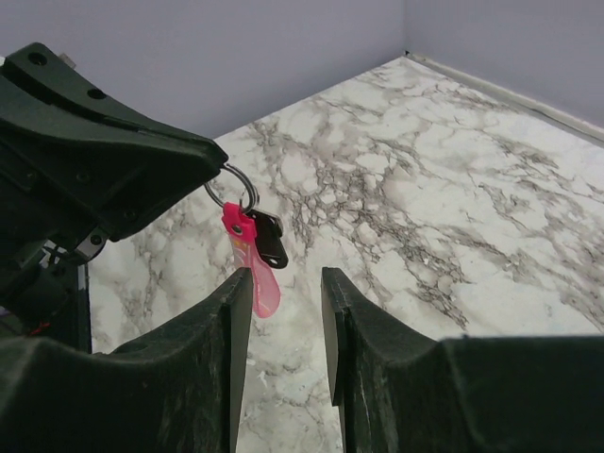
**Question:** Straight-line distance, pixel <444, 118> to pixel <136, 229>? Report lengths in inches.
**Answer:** Straight line: 21.7 in.

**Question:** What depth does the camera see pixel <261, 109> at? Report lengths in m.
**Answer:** 0.775 m.

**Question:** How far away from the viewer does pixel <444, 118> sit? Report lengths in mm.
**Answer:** Looks like 612 mm.

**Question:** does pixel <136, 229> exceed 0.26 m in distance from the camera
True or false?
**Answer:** false

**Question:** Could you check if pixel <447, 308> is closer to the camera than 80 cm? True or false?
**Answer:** true

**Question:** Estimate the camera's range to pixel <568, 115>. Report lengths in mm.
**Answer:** About 554 mm from the camera.

